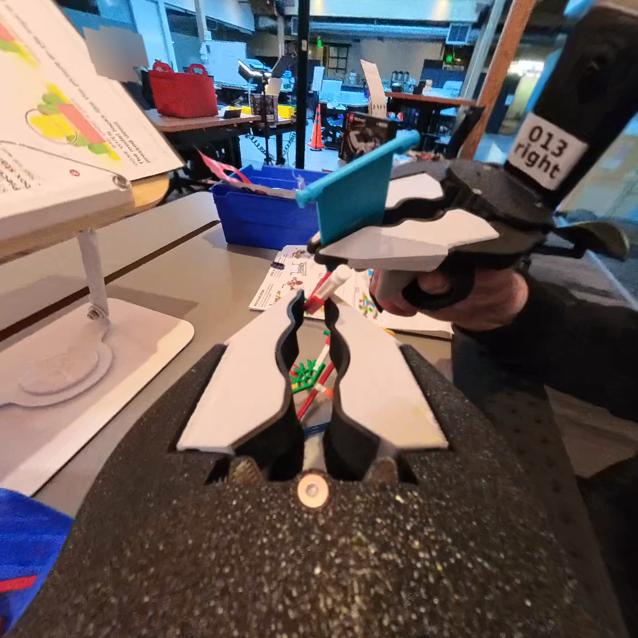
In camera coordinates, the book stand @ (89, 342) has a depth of 12.1 in.
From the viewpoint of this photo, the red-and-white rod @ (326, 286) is 4.5 in away.
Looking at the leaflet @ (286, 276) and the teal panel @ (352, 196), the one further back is the leaflet.
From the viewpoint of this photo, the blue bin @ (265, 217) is 18.9 in away.
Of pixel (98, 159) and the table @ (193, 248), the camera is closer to pixel (98, 159).
